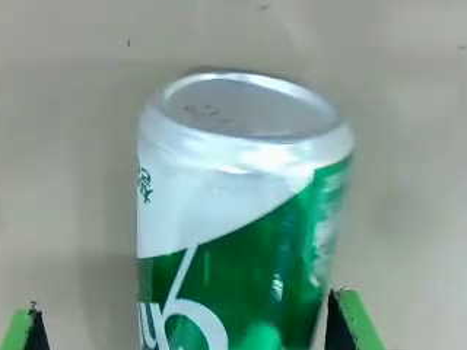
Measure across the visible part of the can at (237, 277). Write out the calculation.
Actual size ≈ 4.7 cm
Endpoints: (139, 274), (327, 280)
Apparent size = √((327 − 139)² + (280 − 274)²) = 188 px
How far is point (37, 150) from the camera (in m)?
0.162
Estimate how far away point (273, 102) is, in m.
0.125
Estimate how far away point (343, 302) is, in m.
0.127
